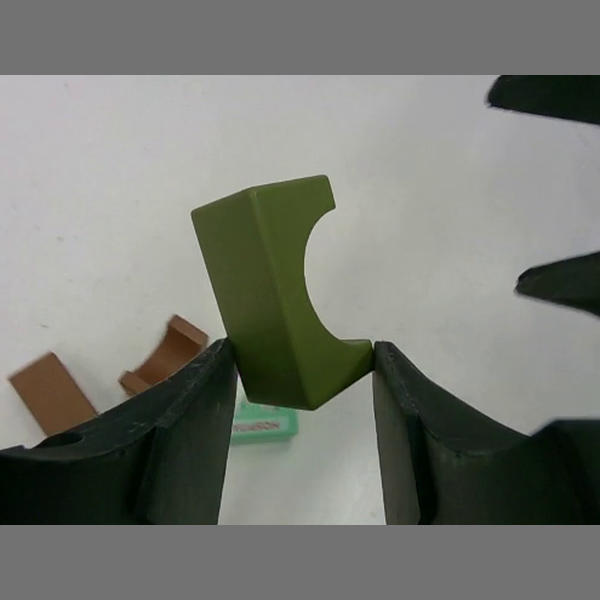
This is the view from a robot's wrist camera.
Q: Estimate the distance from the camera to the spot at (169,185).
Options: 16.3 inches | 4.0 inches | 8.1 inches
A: 16.3 inches
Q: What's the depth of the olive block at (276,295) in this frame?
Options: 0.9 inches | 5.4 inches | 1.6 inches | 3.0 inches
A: 5.4 inches
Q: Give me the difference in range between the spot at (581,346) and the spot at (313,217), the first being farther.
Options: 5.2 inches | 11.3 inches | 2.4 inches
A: 11.3 inches
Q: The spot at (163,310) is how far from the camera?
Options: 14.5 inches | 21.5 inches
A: 14.5 inches
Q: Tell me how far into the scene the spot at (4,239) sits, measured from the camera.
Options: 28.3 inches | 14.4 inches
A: 14.4 inches
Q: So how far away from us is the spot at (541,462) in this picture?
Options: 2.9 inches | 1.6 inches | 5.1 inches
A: 1.6 inches
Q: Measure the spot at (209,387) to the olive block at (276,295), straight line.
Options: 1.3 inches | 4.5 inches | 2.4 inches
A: 1.3 inches
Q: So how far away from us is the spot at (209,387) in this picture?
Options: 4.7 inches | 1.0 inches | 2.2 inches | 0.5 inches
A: 4.7 inches
